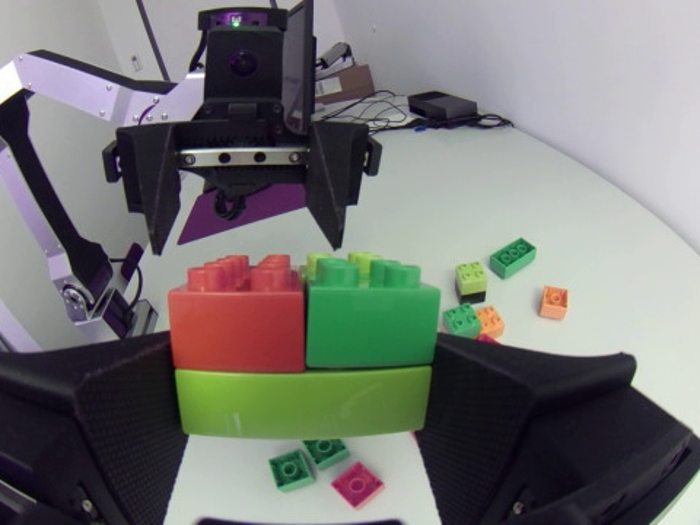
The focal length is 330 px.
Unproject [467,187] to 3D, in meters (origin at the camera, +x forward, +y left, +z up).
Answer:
(0.588, -0.224, 0.138)

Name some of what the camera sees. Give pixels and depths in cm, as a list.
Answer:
- assembly (299,343): 8.0 cm

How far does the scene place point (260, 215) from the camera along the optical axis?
662 mm

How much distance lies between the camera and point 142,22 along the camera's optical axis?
1726mm

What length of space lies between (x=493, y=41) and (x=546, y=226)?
606mm

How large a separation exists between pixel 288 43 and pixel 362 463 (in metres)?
1.010

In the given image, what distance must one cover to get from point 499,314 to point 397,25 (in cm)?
145.0

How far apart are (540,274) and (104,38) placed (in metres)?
3.027

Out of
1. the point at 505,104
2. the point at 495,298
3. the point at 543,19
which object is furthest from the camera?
the point at 505,104

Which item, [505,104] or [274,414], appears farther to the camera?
[505,104]

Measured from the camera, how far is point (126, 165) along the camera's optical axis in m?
0.133

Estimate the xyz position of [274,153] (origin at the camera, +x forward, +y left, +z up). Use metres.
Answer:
(0.172, 0.040, 0.060)

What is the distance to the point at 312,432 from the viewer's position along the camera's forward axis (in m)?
0.083

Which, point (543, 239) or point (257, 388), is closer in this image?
point (257, 388)

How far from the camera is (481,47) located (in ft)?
2.519

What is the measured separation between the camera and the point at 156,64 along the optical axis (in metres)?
1.977

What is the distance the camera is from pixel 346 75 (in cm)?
197.3

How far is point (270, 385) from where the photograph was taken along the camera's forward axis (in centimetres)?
7.9
